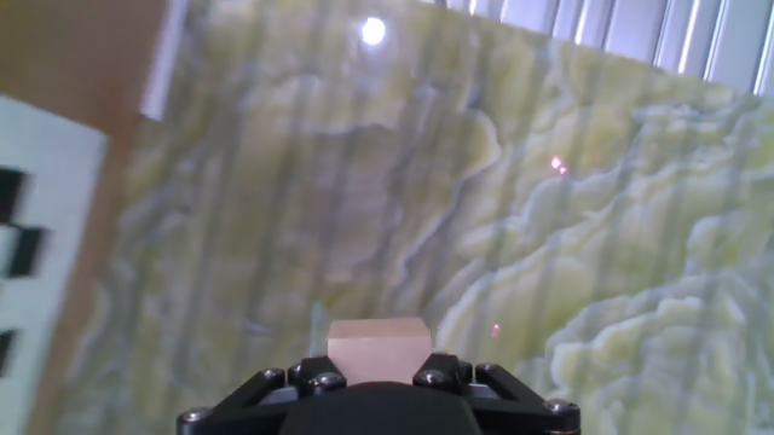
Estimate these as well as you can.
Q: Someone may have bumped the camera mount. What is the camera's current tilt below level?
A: About 88°.
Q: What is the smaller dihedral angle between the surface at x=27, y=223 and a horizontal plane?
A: About 87°.
